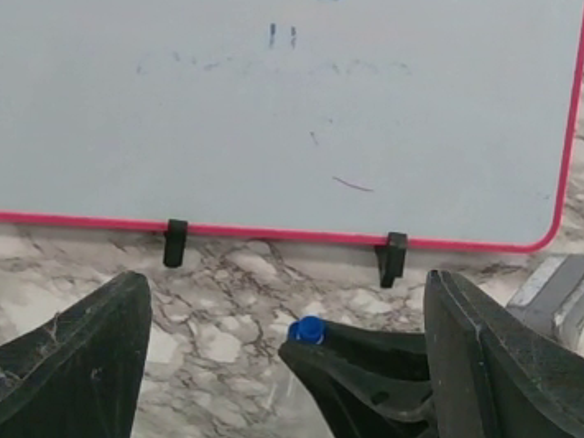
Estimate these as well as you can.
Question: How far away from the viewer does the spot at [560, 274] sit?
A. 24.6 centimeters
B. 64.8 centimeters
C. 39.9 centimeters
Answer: A

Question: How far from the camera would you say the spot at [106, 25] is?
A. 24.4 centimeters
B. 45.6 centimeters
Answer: B

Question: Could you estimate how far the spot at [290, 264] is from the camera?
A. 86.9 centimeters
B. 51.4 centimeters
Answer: B

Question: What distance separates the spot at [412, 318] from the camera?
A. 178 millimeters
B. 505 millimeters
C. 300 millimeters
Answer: B

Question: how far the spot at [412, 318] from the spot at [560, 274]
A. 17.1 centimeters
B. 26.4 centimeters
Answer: B

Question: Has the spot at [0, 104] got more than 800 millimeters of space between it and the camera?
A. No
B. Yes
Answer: A

